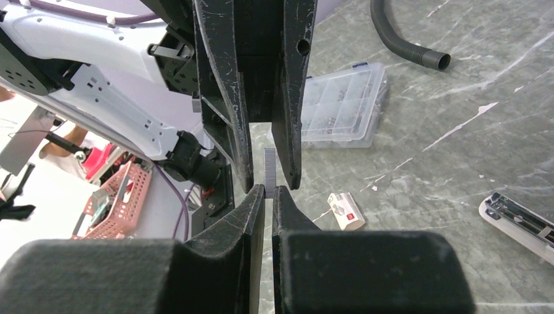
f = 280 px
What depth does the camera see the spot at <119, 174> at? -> Around 36 in.
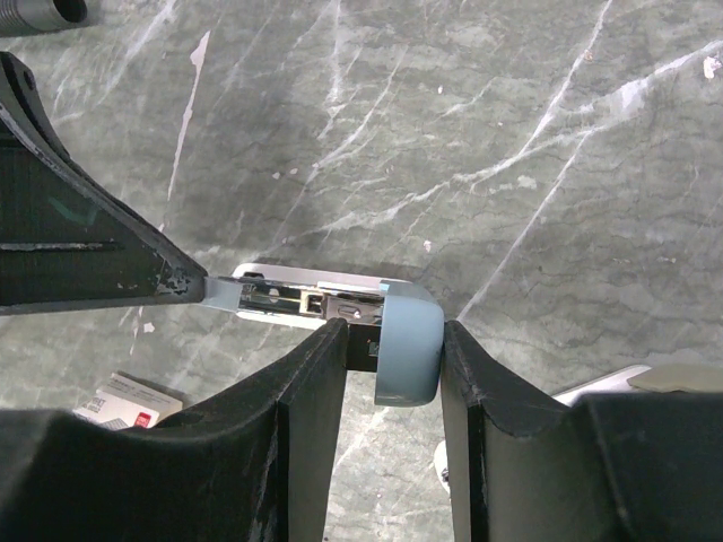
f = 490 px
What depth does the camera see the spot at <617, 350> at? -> Around 8 in.
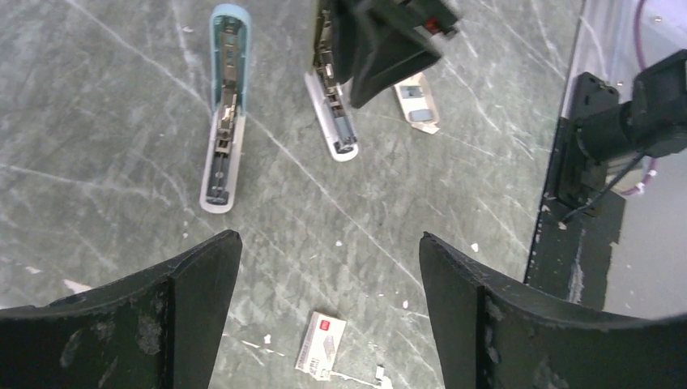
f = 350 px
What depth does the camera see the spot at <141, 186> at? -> Around 12 in.
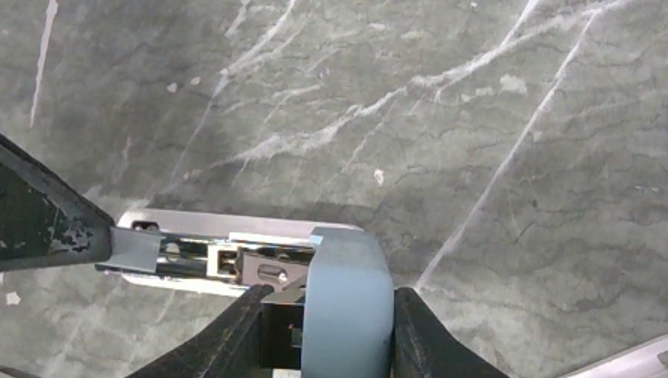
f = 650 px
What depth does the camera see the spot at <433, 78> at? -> Around 9 in.
